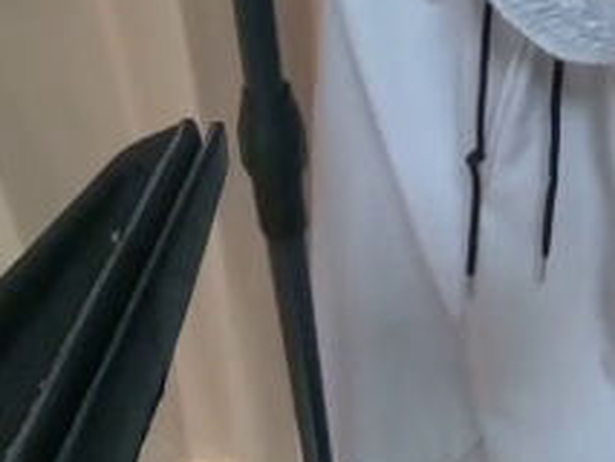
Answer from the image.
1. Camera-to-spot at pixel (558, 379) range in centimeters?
57.6 cm from the camera.
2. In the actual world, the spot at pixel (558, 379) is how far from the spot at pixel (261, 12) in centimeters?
~29.5 cm
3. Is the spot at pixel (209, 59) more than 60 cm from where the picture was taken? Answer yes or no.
yes
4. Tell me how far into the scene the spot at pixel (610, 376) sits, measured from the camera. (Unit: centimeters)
Roughly 54.9 cm.
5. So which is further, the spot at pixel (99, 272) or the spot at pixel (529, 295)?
It's the spot at pixel (529, 295).
